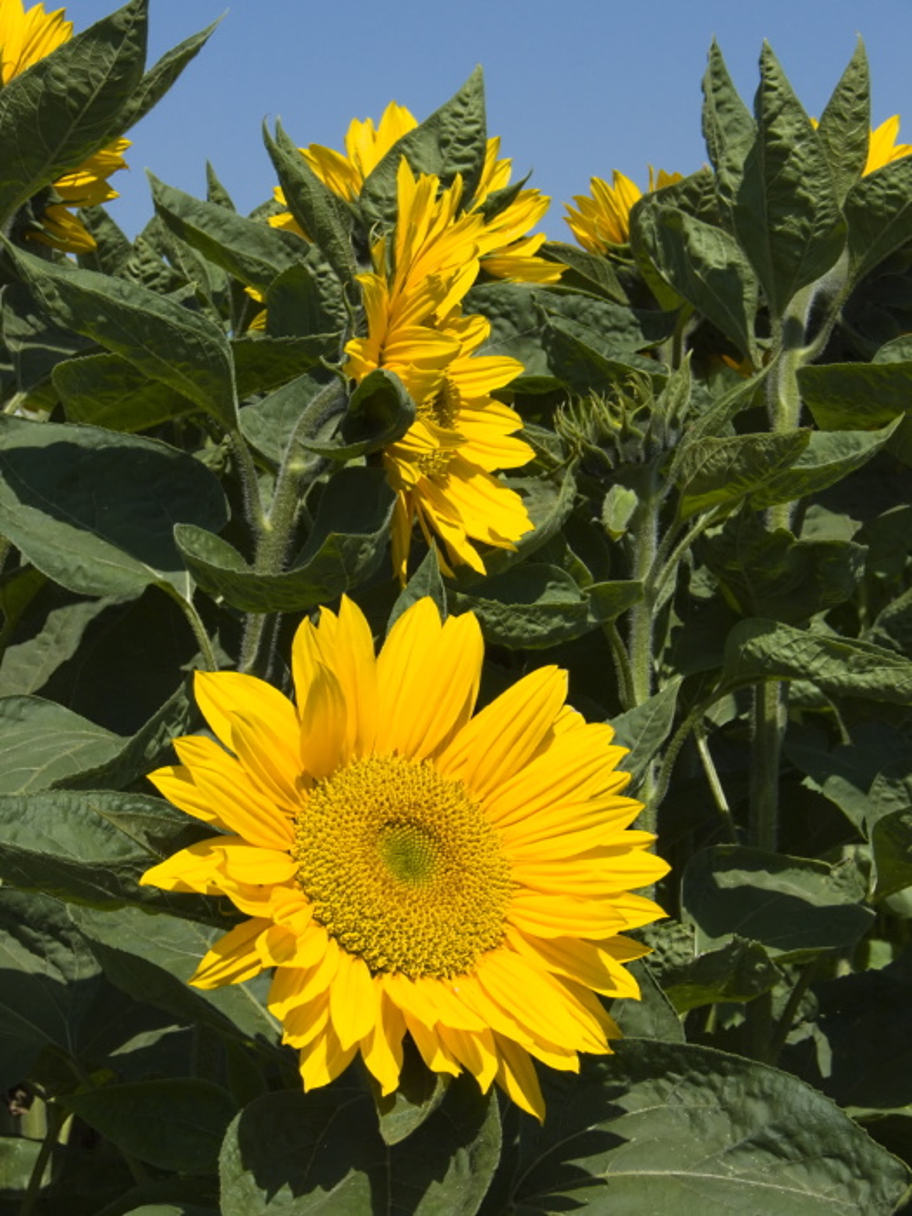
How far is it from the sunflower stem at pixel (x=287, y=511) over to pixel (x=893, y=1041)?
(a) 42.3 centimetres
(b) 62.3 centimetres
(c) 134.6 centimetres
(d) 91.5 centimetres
(a)
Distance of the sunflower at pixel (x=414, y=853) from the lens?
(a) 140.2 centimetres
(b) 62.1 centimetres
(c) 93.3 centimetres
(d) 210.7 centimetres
(c)
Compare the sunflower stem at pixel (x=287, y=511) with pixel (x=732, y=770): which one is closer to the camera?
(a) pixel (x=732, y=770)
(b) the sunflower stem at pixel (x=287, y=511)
(b)
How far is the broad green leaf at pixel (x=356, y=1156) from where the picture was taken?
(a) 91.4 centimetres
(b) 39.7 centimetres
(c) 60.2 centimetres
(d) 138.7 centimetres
(a)
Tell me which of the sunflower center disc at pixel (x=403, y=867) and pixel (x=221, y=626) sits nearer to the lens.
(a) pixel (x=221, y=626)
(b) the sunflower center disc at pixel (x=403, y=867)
(b)
